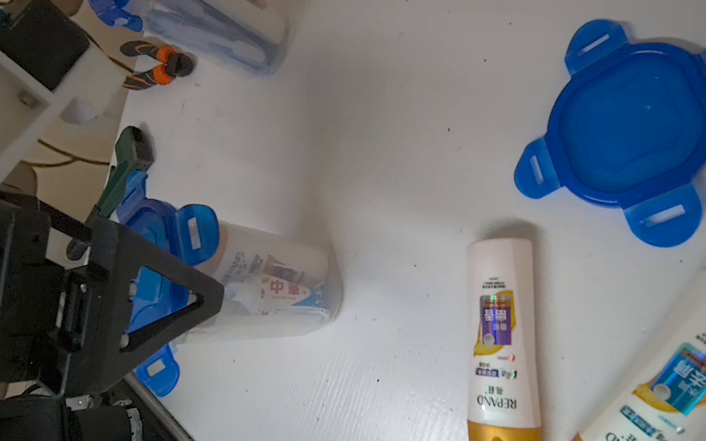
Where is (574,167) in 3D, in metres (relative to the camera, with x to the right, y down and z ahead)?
(0.128, -0.027, 0.262)

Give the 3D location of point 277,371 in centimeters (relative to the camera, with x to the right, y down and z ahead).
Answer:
(-6.3, 12.1, 38.9)

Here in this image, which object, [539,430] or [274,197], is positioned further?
[274,197]

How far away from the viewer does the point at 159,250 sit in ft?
0.740

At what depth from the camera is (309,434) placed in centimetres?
35.6

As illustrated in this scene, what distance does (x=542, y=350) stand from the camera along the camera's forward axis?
0.263 metres

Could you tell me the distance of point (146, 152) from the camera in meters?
0.582

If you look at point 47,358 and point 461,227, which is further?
point 461,227

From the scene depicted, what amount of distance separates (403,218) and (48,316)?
0.218m

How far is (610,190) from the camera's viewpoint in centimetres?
24.9

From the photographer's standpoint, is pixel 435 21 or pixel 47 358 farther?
pixel 435 21

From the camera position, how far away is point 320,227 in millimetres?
383

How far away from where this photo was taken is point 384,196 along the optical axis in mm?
349

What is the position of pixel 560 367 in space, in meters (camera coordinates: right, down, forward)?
(0.120, 0.080, 0.255)

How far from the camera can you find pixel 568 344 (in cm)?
25.5

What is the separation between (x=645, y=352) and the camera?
0.719 feet

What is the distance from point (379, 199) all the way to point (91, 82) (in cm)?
19.2

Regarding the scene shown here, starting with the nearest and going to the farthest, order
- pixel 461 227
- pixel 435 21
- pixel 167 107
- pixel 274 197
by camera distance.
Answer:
pixel 461 227
pixel 435 21
pixel 274 197
pixel 167 107

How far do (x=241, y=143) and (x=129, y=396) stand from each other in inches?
11.65

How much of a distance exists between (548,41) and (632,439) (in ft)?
0.718

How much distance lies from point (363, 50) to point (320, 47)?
0.169ft

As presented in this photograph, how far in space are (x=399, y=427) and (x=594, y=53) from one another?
25.1 centimetres

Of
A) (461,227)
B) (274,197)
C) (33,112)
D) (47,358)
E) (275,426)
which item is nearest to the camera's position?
(47,358)
